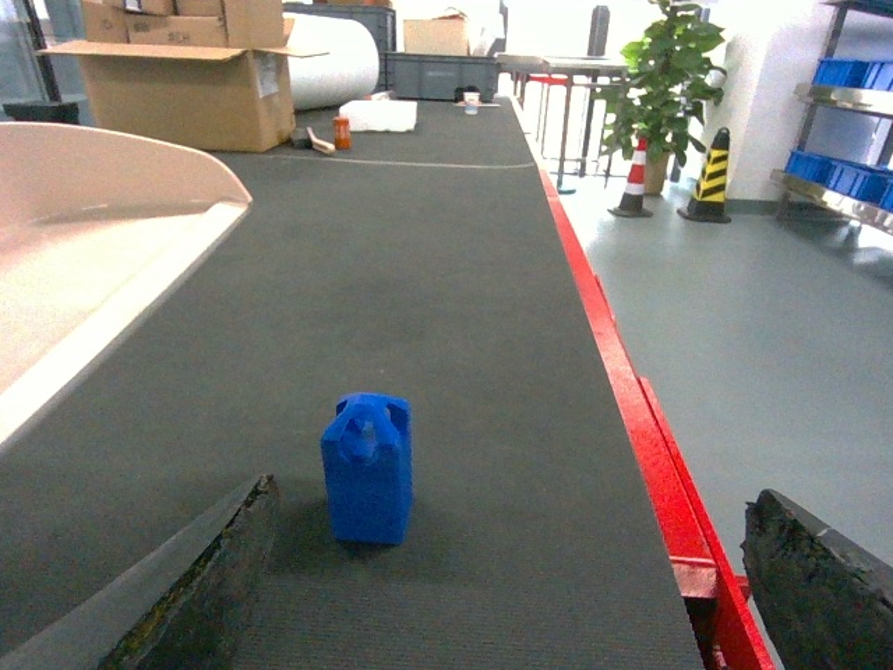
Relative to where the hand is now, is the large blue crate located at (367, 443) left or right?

left

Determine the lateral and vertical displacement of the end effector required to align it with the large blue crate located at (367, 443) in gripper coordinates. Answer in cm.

6.2 left, 13.7 down

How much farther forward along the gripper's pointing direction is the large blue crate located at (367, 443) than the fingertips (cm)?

17.1

